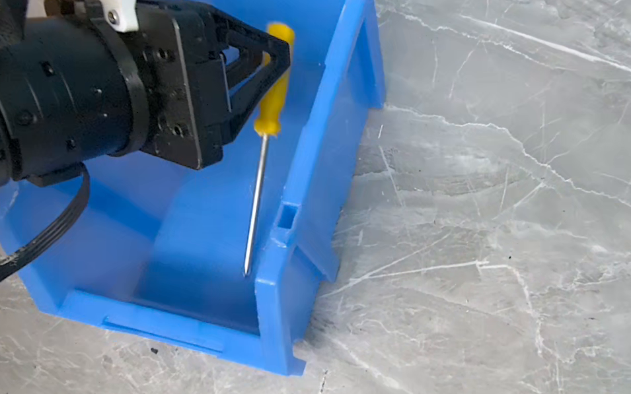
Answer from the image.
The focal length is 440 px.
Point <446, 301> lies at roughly 296 mm from the camera.
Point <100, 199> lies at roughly 311 mm from the camera.
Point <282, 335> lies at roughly 234 mm from the camera.
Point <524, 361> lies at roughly 270 mm from the camera.
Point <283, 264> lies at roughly 215 mm from the camera.
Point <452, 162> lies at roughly 331 mm from the camera.
